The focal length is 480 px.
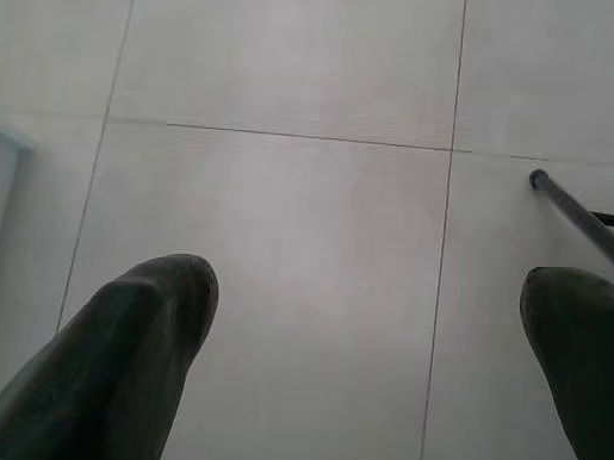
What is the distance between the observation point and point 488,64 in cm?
72.5

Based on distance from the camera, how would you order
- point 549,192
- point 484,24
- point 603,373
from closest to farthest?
point 603,373 → point 549,192 → point 484,24

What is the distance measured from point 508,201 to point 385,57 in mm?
287

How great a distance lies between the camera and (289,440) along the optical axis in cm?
67.3

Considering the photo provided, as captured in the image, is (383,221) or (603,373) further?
(383,221)

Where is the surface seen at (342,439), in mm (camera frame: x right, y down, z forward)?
(50, 293, 666)

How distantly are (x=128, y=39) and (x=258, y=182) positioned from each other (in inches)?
13.33

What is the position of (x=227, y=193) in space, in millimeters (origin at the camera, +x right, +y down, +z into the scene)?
(-121, -55, 739)

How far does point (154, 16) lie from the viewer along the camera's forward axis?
0.814m

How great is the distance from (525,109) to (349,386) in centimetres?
47.9

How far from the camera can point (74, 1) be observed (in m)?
0.847

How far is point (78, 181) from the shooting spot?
2.560ft

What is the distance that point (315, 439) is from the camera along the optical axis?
67.0 cm

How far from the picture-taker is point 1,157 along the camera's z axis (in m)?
0.793

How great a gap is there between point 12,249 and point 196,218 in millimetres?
306

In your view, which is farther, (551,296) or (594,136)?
(594,136)

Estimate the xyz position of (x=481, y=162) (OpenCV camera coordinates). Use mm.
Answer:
(255, -98, 704)

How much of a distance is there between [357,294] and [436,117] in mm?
291

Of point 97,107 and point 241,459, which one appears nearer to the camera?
point 241,459

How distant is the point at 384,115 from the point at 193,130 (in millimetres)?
296

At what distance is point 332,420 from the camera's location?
67.2 cm

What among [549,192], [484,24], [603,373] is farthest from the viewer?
[484,24]

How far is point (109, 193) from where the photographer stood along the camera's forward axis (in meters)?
0.767
